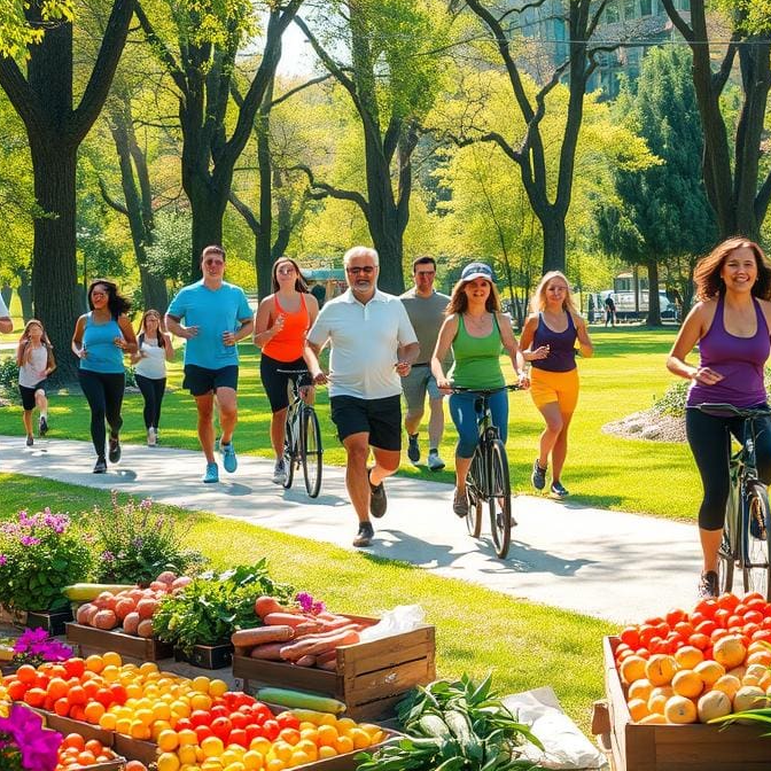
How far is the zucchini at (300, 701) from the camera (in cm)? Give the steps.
Edge pixels: (255, 694), (345, 708)
Physical span ≈ 38.5 cm
Span in pixels = √((345 − 255)² + (708 − 694)²) = 91 px
Focal length ≈ 1330 px
Depth = focal length × physical span / span in pixels = 1330 × 38.5 / 91 = 562.7 cm
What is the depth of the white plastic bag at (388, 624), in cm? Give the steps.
Edge pixels: (358, 635), (425, 616)
Physical span ≈ 31.8 cm
Span in pixels = √((425 − 358)² + (635 − 616)²) = 70 px
Depth = focal length × physical span / span in pixels = 1330 × 31.8 / 70 = 604.2 cm
